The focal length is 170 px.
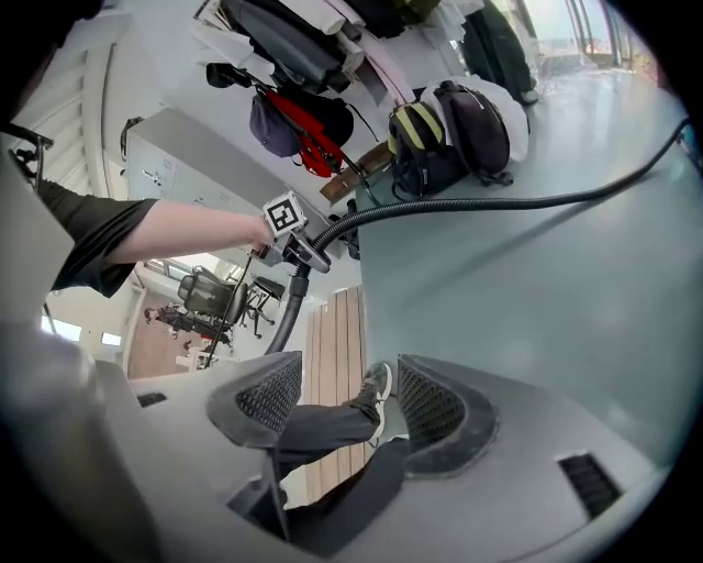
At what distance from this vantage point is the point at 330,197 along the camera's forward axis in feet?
4.664

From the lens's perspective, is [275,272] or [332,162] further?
[275,272]

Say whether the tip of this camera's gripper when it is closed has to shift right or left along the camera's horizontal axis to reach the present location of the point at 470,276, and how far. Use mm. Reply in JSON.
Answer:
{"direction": "right", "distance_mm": 460}

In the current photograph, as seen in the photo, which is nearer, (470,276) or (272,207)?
(272,207)

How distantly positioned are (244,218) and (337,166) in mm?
734

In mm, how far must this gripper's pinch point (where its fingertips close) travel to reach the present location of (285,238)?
299

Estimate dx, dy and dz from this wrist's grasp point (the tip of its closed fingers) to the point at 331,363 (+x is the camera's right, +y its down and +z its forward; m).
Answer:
(-0.108, 0.528, 0.919)

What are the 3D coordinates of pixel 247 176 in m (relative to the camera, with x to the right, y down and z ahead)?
(-0.718, -0.711, 0.972)

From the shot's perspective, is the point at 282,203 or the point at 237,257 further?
the point at 237,257

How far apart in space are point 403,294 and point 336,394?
763mm

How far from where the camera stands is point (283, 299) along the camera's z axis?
83.14 inches

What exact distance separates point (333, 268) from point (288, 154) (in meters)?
1.139

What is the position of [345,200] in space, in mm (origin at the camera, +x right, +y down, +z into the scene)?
(-26, -658, 1373)

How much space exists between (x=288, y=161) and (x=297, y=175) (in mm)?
140

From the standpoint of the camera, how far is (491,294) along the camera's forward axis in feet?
1.527

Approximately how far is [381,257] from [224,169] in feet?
3.806

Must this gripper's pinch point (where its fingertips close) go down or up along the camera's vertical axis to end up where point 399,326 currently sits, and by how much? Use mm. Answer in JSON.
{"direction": "down", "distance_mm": 156}

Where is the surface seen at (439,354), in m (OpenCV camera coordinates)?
(0.327, 0.281, 0.517)

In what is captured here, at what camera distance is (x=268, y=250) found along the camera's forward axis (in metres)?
0.362

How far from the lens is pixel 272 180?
115.8cm

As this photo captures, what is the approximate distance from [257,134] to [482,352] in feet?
4.389

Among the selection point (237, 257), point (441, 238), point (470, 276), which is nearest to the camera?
point (470, 276)

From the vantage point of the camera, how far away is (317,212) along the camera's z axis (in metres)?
1.470

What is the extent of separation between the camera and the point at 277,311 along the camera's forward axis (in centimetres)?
215.4

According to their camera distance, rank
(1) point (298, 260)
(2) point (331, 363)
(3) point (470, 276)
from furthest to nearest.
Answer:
(2) point (331, 363), (3) point (470, 276), (1) point (298, 260)

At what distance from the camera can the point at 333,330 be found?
1.112m

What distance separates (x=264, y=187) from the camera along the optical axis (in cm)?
107.4
